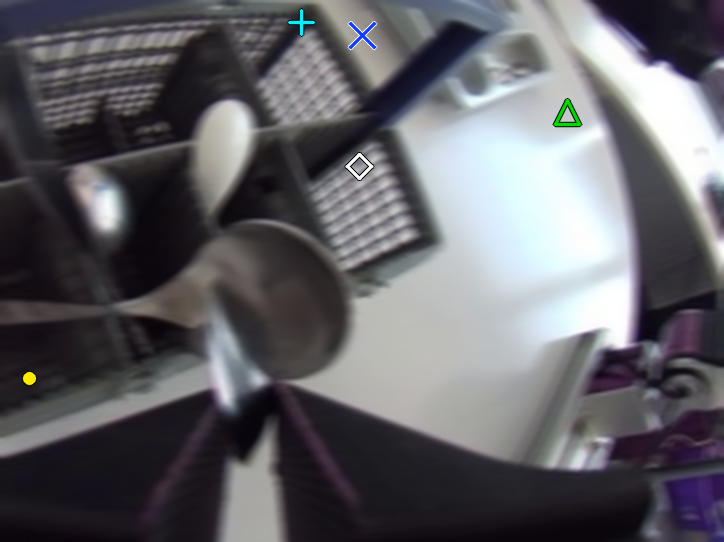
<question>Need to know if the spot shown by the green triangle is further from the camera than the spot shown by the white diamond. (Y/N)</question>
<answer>Y</answer>
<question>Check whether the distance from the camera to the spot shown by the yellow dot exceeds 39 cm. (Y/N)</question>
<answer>N</answer>
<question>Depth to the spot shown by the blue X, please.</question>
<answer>Approximately 47 cm</answer>
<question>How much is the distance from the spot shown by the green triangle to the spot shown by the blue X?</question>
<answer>Approximately 40 cm</answer>
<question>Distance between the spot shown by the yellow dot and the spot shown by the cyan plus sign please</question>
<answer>Approximately 23 cm</answer>
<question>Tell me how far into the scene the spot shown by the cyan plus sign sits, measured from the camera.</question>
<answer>Approximately 25 cm</answer>
